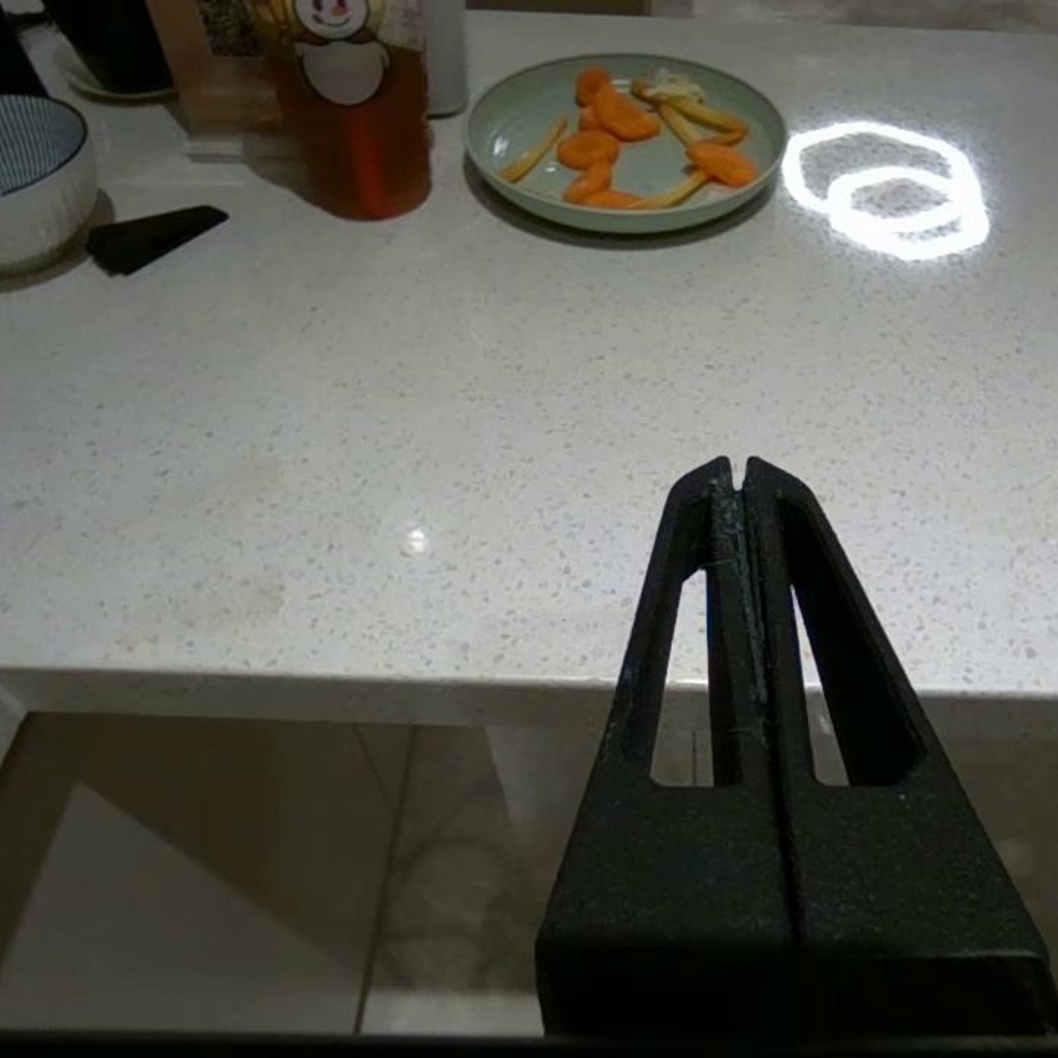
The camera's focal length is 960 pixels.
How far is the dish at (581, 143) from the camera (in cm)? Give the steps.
Real span ≈ 19.8 cm
Opposite edges: (466, 143), (783, 143)
Span in pixels = 783 − 466 = 317 px
Depth = focal length × real span ÷ span in pixels = 960 × 19.8 ÷ 317 = 60.0 cm
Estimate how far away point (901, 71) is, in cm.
71.0
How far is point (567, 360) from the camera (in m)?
0.487
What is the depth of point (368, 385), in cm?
47.1
